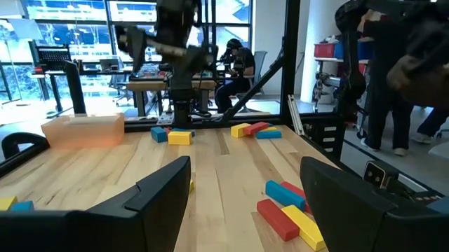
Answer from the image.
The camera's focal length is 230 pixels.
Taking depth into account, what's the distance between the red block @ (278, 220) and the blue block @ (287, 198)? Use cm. 5.5 cm.
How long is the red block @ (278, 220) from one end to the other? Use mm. 75 mm.
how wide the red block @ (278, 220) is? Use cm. 2.6 cm.
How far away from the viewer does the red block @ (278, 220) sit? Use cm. 32.5 cm.
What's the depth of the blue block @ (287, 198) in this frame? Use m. 0.369 m.
